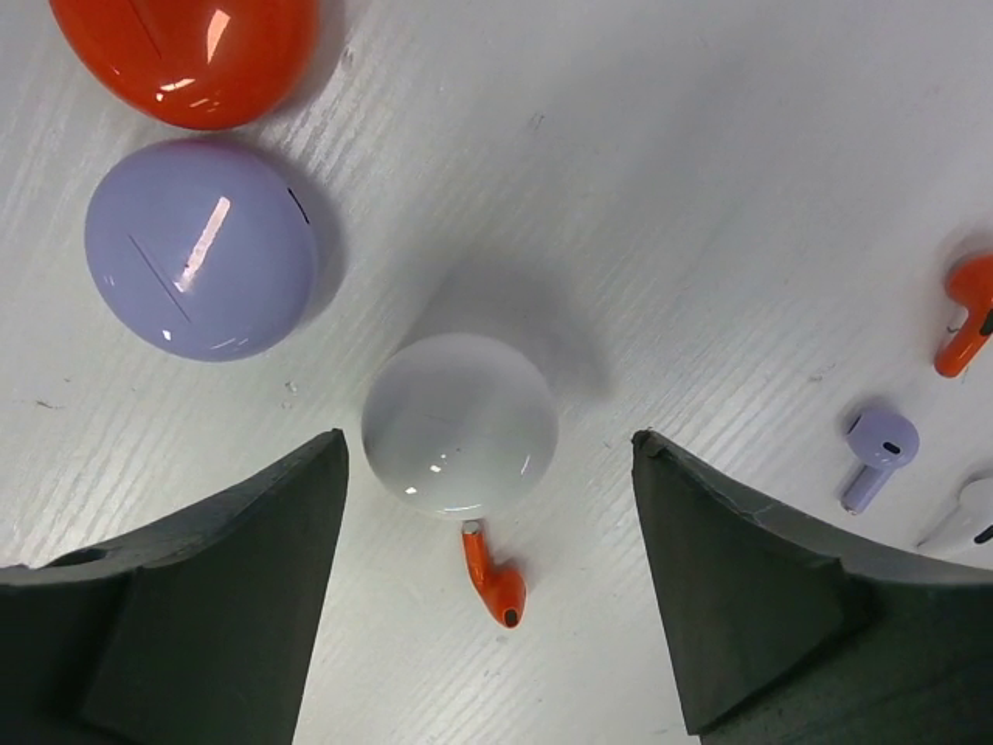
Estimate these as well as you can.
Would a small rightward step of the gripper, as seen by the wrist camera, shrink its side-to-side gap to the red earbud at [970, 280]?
yes
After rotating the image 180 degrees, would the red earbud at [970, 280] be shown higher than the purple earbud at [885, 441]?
no
